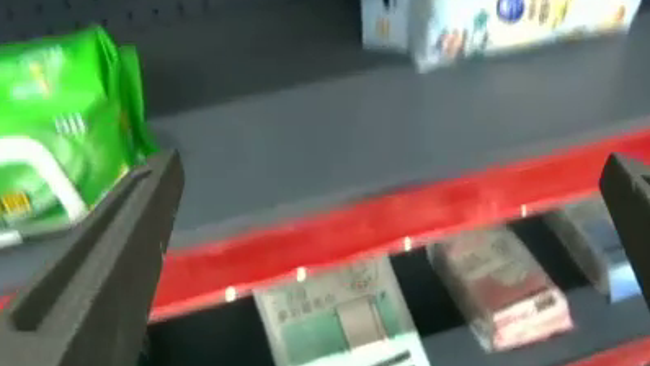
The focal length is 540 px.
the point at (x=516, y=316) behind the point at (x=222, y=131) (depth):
25 centimetres
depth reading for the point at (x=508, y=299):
70 centimetres
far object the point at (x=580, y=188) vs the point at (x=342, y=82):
The point at (x=342, y=82)
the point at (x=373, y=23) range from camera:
46 centimetres
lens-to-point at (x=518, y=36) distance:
43 centimetres
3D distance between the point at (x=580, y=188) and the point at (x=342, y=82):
21 centimetres
